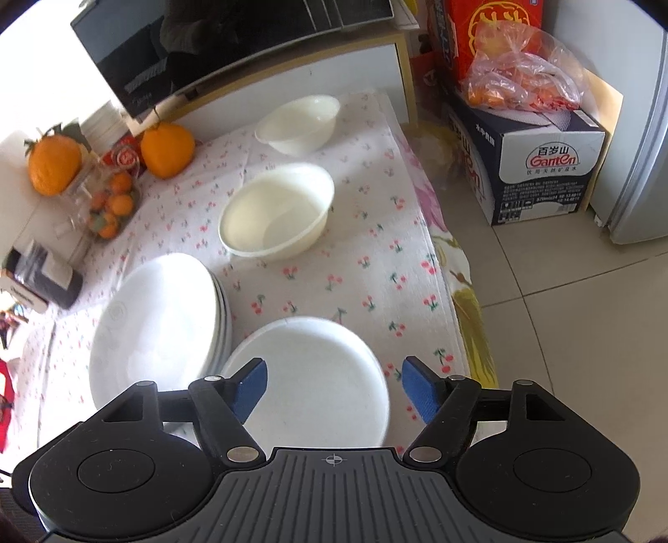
Give a pixel on a cherry-print tablecloth, and its distance along the optical axis in cm.
(x=355, y=259), 26.9 centimeters

Does the spot at (x=495, y=122) appear deeper in the image than the spot at (x=426, y=115)?
no

Locate the Ganten carton and estimate the distance from the camera (cm).
(x=539, y=167), 45.7 centimeters

Where in the image can you see the tiled floor?
(x=564, y=334)

What's the as-the-crow-flies distance from the spot at (x=461, y=73) to the spot at (x=222, y=143) (cm)? Just the number.
48.3

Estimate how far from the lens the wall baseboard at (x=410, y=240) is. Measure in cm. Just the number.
not visible

